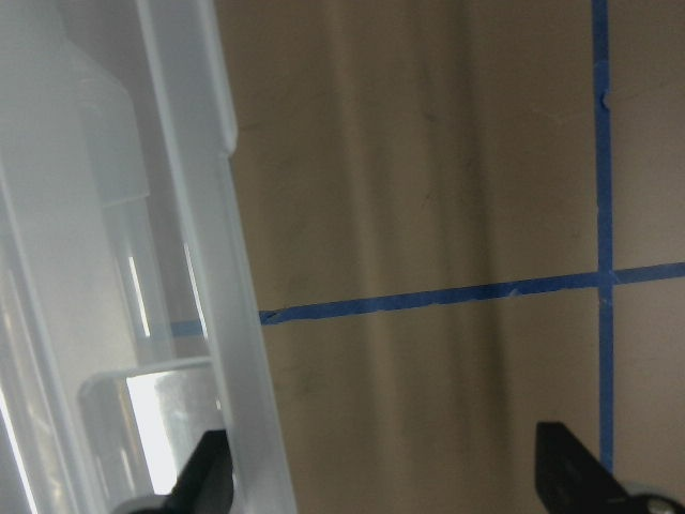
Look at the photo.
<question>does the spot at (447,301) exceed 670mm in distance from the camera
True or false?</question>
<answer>false</answer>
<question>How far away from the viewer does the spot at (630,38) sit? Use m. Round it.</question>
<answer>It's roughly 0.30m from the lens.</answer>
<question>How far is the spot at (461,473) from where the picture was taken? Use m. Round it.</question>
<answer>Close to 0.35m.</answer>
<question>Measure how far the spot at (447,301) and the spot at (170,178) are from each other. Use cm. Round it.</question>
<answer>19cm or so.</answer>
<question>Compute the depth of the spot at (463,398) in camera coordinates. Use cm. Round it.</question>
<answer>Its depth is about 34cm.</answer>
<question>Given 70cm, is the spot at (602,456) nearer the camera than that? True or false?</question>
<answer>true</answer>
